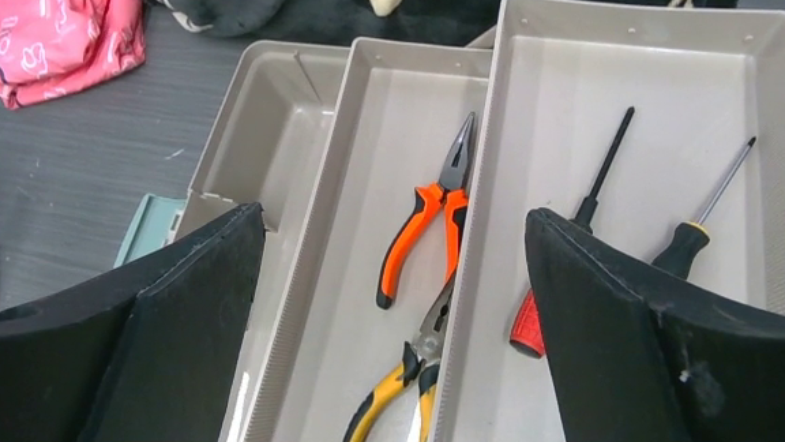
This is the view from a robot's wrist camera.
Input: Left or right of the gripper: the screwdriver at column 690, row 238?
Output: right
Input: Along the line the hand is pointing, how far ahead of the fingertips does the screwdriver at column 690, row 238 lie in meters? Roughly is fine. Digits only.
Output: 0.07
